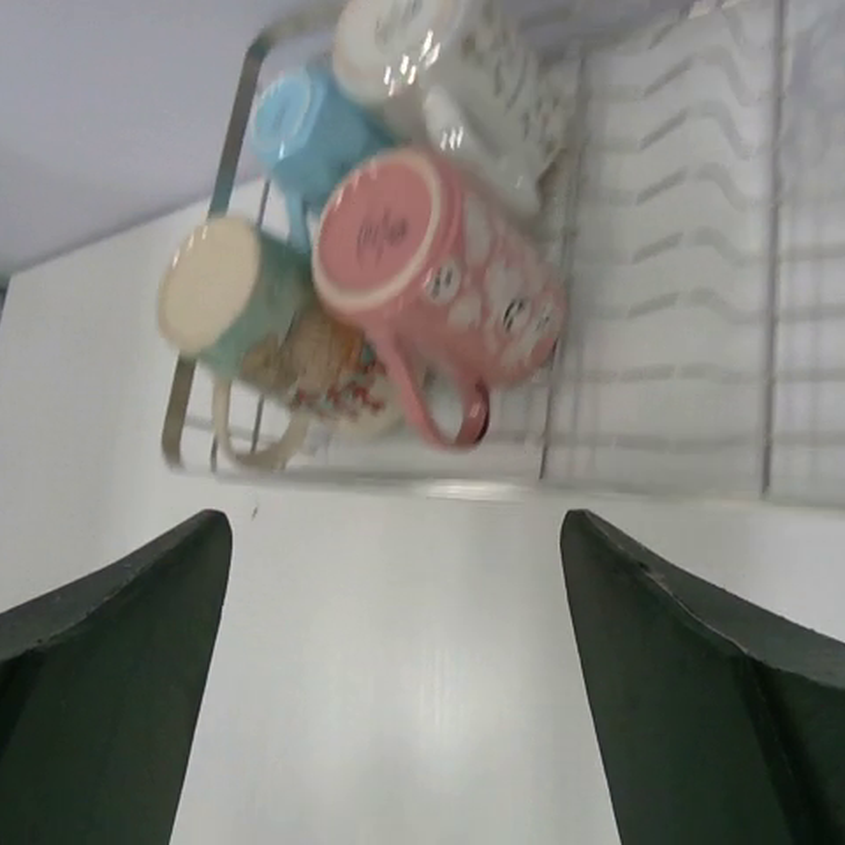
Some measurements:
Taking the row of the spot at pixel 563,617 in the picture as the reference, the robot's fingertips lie above it.
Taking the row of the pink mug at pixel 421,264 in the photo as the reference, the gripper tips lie below it.
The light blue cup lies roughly 29.6 centimetres from the fingertips.
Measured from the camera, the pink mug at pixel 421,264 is 29.6 centimetres away.
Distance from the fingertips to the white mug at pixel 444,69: 26.5 centimetres.
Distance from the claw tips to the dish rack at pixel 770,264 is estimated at 29.6 centimetres.
